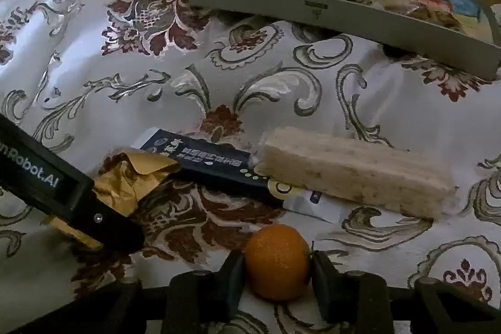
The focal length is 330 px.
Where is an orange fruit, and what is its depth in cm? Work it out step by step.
Location: (275, 253)
Endpoints: (276, 224), (276, 301)
Apparent span = 301 - 224 = 77 px
True span ≈ 3.3 cm
Distance from the camera = focal length × true span / apparent span = 330 × 3.3 / 77 = 14.1 cm
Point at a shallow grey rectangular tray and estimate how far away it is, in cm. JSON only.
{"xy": [476, 56], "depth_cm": 24.8}
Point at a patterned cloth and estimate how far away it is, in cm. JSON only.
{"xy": [104, 54], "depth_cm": 32.8}
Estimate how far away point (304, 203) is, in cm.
21.8
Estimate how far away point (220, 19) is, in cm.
37.3
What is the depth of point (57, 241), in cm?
18.0
